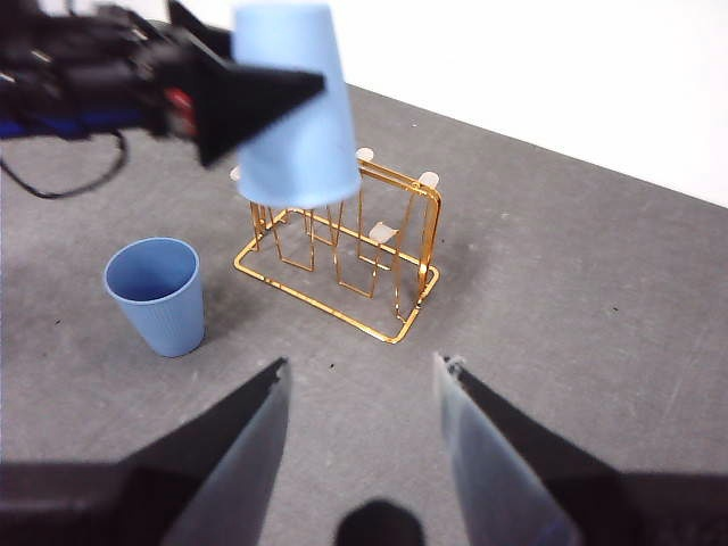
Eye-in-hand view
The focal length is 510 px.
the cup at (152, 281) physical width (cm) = 8
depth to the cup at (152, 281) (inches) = 20
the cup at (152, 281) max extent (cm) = 11
